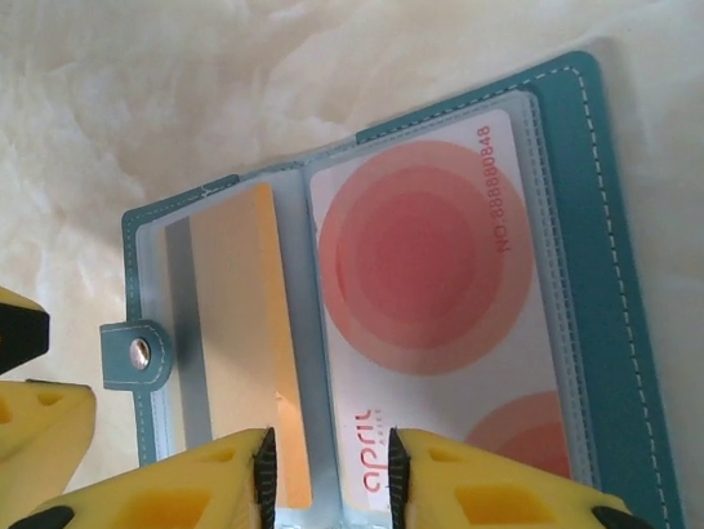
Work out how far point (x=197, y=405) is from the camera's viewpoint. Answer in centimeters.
Seen from the camera, point (x=197, y=405) lies at a depth of 15.0 cm.
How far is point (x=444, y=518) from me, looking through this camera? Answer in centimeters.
Along the camera's viewing axis, point (x=444, y=518) is 6.2 cm out.
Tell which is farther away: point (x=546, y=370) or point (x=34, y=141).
In this photo, of point (x=546, y=370) and point (x=34, y=141), the more distant one is point (x=34, y=141).
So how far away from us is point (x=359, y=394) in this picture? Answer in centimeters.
The distance from the camera to point (x=359, y=394) is 12.5 cm.
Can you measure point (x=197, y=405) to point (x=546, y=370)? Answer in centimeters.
A string stretched from point (x=197, y=405) to point (x=546, y=370) would measure 10.0 cm.
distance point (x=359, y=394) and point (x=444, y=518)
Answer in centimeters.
Point (x=359, y=394) and point (x=444, y=518) sit about 6.4 cm from each other.
